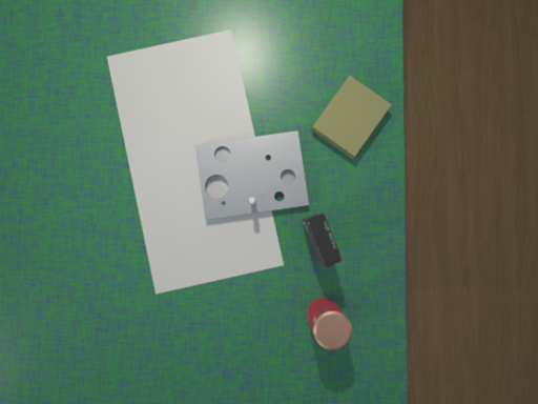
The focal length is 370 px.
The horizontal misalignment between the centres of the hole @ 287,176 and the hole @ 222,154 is 0.141 meters.
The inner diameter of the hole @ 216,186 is 0.048 meters.
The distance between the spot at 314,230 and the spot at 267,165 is 0.183 meters.
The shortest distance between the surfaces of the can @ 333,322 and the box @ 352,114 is 0.290 meters.
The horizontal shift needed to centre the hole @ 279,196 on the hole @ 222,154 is 0.144 meters.
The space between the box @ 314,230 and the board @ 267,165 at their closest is 0.022 meters.
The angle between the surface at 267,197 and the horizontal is 0°.
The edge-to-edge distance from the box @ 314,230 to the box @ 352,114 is 0.138 meters.
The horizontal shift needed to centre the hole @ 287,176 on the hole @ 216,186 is 0.146 meters.
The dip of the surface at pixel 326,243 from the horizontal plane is 0°.
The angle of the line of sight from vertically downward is 3°.
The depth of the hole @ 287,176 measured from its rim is 0.013 meters.
